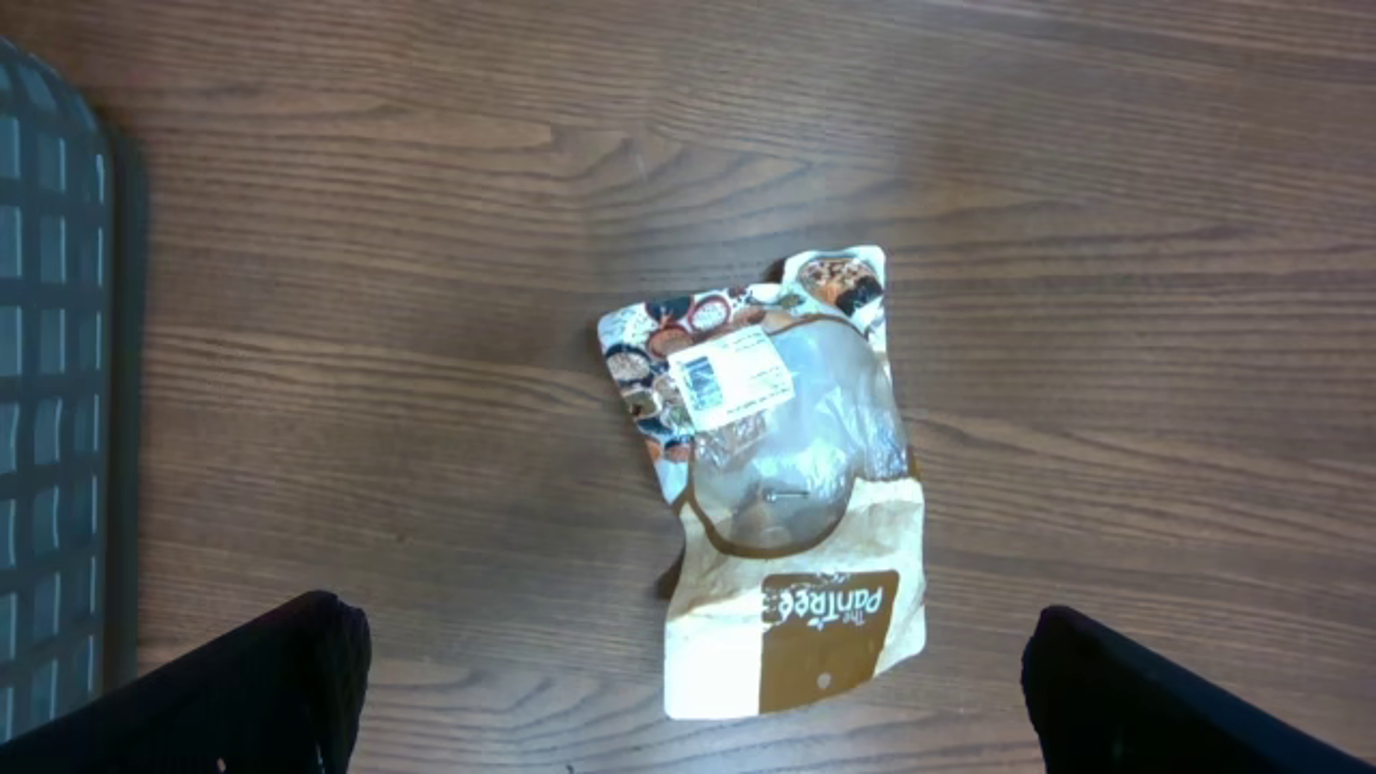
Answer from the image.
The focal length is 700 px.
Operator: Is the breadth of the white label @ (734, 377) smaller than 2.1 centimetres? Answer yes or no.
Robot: No.
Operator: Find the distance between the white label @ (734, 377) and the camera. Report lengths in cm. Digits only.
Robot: 31.7
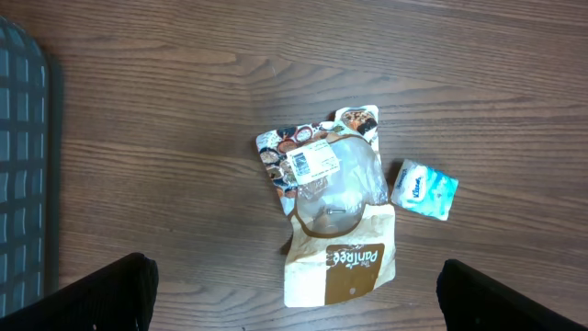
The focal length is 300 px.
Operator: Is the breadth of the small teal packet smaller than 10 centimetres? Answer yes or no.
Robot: Yes.
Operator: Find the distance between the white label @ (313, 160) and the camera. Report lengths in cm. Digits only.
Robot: 31.7
